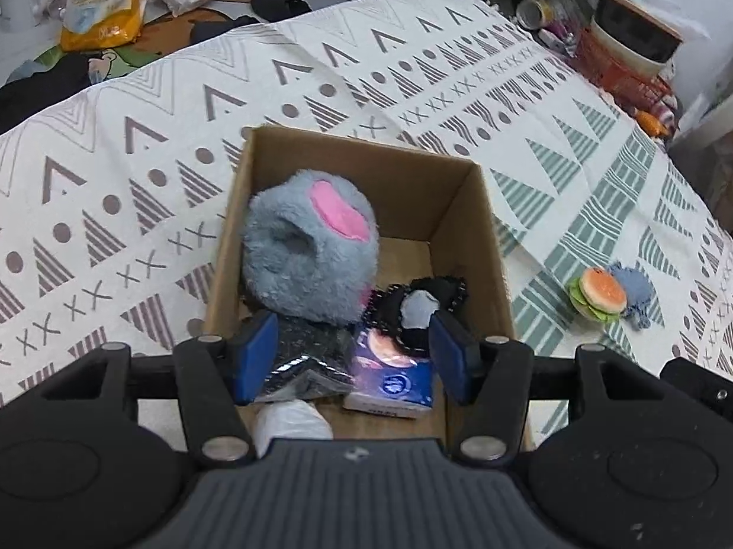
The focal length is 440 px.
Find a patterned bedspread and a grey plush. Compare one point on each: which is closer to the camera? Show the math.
Patterned bedspread: pixel (71, 235), depth ≈ 27.7 cm
Grey plush: pixel (301, 270), depth ≈ 24.8 cm
Compare the depths: 24.8 < 27.7
Answer: grey plush
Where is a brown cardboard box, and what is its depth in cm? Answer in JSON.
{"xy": [430, 200], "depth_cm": 31.1}
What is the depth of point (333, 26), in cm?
49.6
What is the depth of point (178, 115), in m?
0.361
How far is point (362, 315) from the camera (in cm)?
27.6
